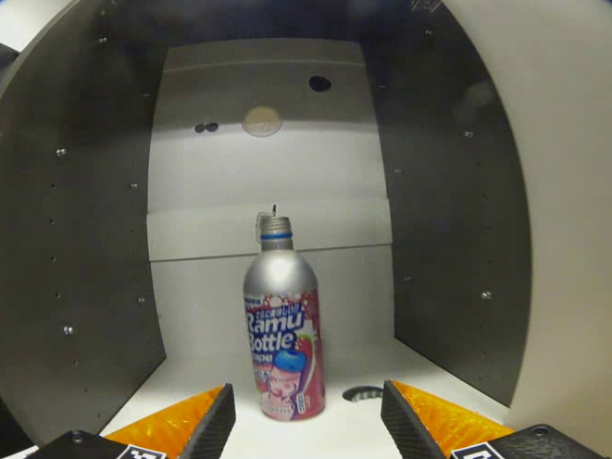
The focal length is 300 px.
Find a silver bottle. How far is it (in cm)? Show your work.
Location: (281, 328)
Endpoints: (245, 318), (320, 312)
Span in the image = sqrt((320 - 245)^2 + (318 - 312)^2) = 75 px
Real span: about 6.0 cm
Depth = focal length * real span / span in the image = 300 * 6.0 / 75 = 24.0 cm
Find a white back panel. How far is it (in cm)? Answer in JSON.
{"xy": [267, 164], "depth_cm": 39.6}
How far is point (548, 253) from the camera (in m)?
0.150
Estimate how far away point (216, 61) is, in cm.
37.2
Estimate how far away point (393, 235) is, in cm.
42.0
